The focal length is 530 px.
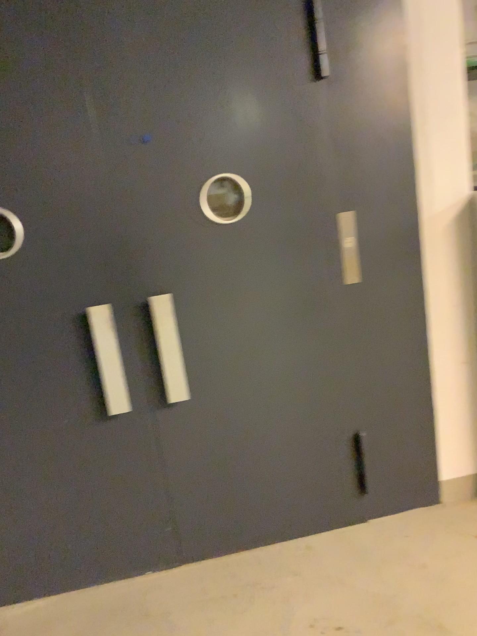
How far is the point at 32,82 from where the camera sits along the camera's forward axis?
191 cm

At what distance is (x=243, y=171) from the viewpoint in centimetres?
208

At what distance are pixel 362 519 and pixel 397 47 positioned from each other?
203cm

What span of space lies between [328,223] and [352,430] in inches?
36.2

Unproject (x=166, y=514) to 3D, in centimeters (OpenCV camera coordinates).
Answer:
(-31, 88, 230)

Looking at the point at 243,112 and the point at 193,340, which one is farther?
the point at 193,340

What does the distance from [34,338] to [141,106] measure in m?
0.98

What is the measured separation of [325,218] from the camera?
7.07ft

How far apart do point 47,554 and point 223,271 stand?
142 cm

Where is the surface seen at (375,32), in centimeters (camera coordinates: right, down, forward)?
(53, -108, 205)

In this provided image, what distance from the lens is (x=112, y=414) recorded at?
2.17 meters

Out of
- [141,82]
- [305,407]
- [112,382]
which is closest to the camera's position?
[141,82]

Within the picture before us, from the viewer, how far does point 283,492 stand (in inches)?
93.0

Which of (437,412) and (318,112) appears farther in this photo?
(437,412)

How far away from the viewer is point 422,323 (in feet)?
7.59

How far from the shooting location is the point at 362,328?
2.27m

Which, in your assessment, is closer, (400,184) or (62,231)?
(62,231)

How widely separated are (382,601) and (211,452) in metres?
0.87

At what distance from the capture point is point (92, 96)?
1942 millimetres

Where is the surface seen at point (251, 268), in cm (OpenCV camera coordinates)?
(6, -17, 215)

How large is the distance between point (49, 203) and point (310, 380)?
50.1 inches

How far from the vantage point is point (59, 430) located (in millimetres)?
2156

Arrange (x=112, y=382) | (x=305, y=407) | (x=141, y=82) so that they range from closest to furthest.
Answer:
1. (x=141, y=82)
2. (x=112, y=382)
3. (x=305, y=407)
